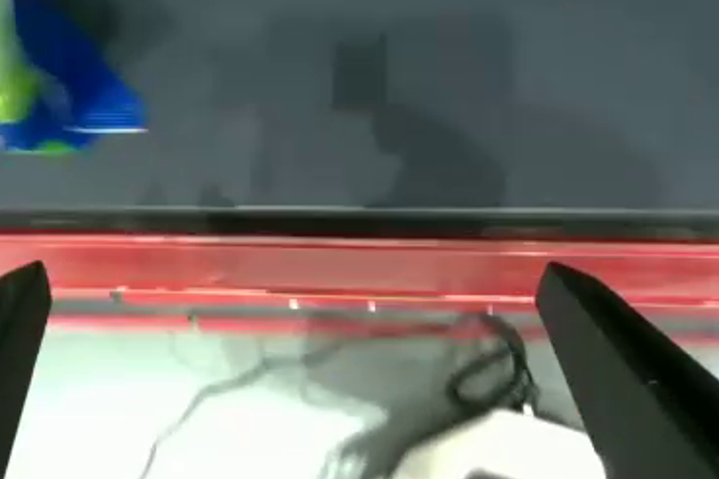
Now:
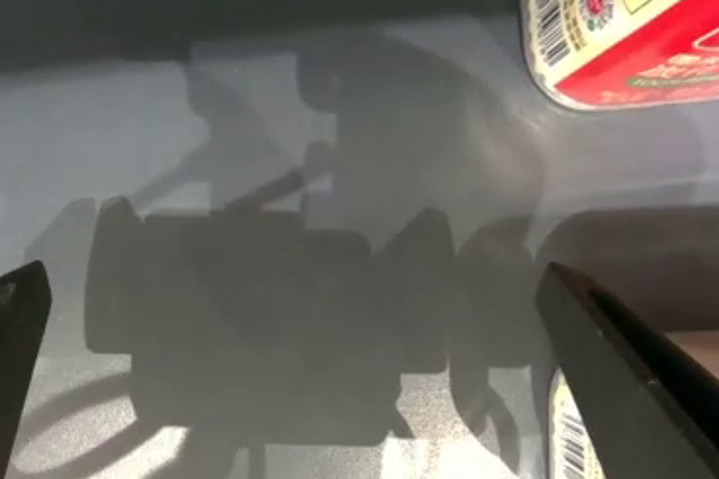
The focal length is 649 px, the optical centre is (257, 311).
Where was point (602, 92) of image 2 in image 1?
out of view
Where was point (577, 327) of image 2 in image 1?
on the gripper
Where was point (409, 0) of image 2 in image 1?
out of view
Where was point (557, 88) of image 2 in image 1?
out of view
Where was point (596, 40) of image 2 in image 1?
out of view
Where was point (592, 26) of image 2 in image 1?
out of view
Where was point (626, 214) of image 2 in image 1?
out of view
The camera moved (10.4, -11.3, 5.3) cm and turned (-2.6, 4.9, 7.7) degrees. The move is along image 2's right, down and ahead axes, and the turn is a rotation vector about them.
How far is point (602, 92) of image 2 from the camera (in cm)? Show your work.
In image 1: out of view, so can't triangulate
Estimated depth ≈ 15.7 cm
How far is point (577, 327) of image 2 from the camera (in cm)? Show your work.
In image 1: it moves with the camera, so can't triangulate
Estimated depth ≈ 11.9 cm
